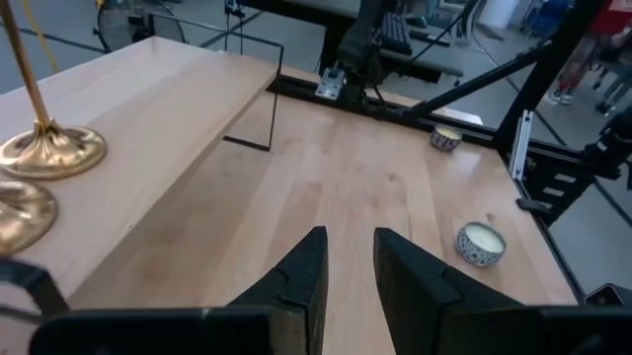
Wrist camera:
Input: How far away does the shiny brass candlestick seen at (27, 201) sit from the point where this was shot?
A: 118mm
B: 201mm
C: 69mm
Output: B
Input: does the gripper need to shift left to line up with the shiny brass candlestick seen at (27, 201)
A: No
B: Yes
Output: B
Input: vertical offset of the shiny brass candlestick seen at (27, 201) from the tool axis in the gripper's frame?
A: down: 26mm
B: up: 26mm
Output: A
